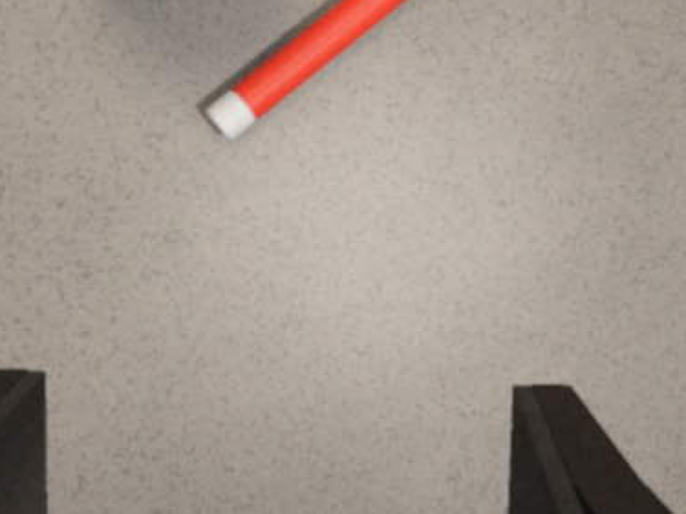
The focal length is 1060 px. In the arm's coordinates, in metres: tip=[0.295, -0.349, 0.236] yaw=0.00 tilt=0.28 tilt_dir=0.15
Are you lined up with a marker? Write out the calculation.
Marker: pixel (335, 32)
Where the gripper would land: (138, 169)
Offset right in the picture: about 0.073 m
Offset up in the picture: about 0.054 m
Picture right, in the arm's axes = (cos(yaw), sin(yaw)) = (cos(0.00), sin(0.00)) = (1.000, 0.000)
Picture up, in the arm's axes = (-sin(yaw), cos(yaw)) = (0.000, 1.000)
Move = offset right * picture right + offset up * picture up = 0.073 * (1.000, 0.000) + 0.054 * (0.000, 1.000) = (0.073, 0.054) m
Goal = tip + move = (0.295, -0.349) + (0.073, 0.054) = (0.368, -0.295) m
Distance to move = sqrt(0.073^2 + 0.054^2) = 0.091 m
Lined up (within 0.02 m)? 0.091 >= 0.02, so no
